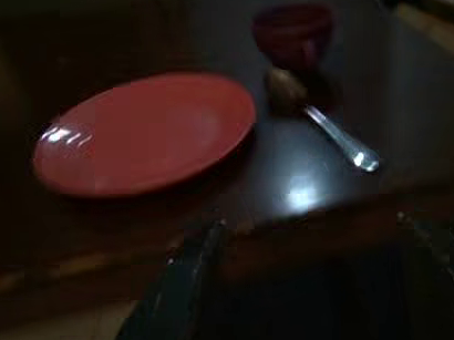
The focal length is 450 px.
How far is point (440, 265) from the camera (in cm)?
8.6
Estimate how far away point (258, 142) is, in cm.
42.1
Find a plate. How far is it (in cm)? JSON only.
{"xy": [177, 140], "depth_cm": 43.9}
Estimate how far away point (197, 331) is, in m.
0.08
